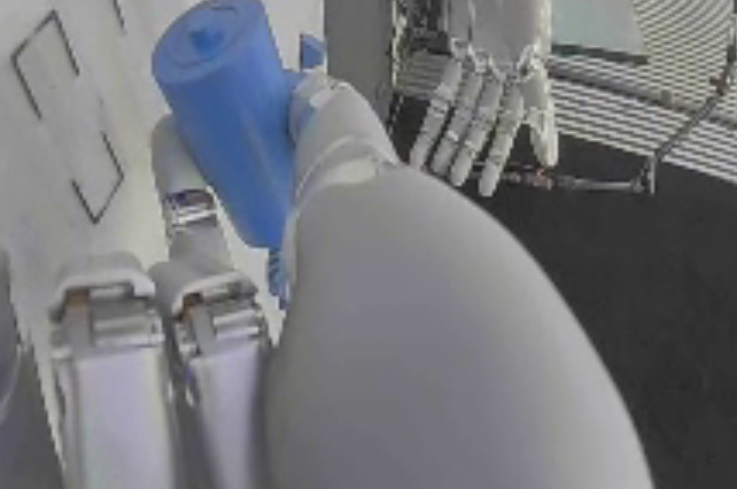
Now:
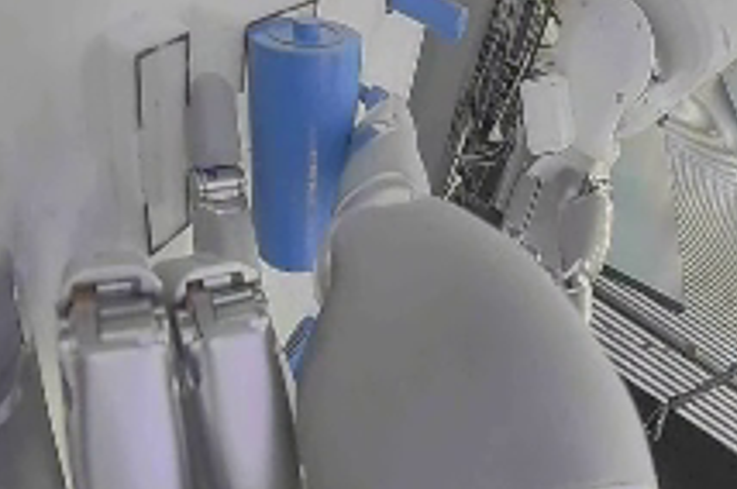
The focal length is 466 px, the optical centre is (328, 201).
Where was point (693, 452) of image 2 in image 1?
[690, 195]
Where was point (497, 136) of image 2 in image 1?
out of view
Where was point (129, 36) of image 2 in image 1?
[4, 41]
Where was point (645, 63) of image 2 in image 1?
out of view
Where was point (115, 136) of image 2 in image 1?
[24, 130]
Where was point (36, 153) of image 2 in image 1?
out of view
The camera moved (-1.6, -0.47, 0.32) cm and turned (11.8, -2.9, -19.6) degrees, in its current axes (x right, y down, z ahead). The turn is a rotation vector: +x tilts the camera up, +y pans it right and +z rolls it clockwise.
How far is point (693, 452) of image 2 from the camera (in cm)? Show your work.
In image 1: (690, 195)
Lens distortion: too large to triangulate
Estimated depth: about 101.2 cm
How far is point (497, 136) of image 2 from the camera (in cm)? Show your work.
In image 1: out of view, so can't triangulate
Estimated depth: about 87.7 cm
